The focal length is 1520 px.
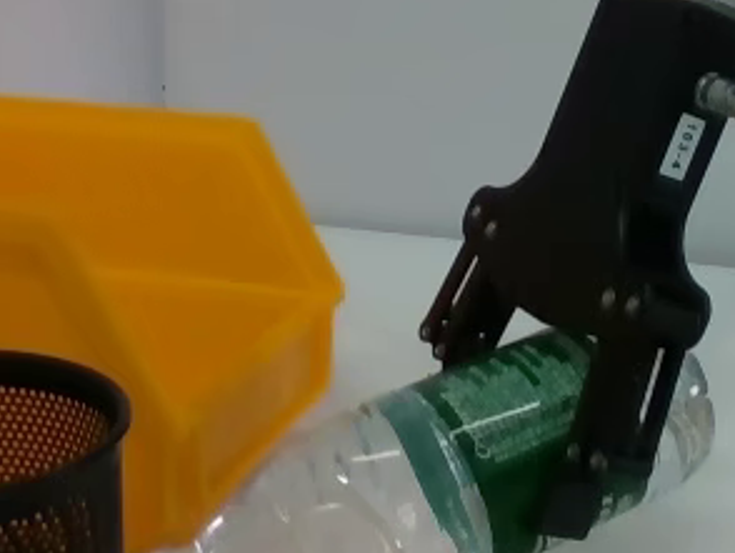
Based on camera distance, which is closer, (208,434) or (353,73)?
(208,434)

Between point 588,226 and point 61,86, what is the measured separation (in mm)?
444

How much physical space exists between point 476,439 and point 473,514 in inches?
0.77

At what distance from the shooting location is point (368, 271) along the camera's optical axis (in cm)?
78.1

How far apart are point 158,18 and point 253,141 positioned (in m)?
0.346

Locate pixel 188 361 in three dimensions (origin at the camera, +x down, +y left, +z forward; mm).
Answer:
(31, 65, 562)

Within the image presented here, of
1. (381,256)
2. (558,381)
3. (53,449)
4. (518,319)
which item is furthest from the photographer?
(381,256)

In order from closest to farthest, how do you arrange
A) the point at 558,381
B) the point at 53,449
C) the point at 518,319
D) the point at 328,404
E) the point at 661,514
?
the point at 53,449 → the point at 558,381 → the point at 661,514 → the point at 328,404 → the point at 518,319

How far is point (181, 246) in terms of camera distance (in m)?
0.554

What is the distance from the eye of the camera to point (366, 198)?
859 mm

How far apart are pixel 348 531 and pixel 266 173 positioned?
0.183 metres

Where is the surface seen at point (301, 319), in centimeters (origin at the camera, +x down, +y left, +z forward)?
(1.4, 2.2, 52.0)

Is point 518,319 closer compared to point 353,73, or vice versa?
point 518,319

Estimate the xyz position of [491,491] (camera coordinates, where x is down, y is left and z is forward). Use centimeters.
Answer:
(5.6, -3.2, 39.8)

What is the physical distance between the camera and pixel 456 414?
40.3 cm

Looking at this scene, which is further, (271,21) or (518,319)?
(271,21)

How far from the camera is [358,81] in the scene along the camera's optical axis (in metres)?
0.840

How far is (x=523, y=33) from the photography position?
0.805 meters

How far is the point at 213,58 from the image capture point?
2.826 feet

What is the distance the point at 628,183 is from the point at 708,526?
171 mm

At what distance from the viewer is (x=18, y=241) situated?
0.428 meters

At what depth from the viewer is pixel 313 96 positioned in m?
0.851

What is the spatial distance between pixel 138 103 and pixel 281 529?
0.505 metres
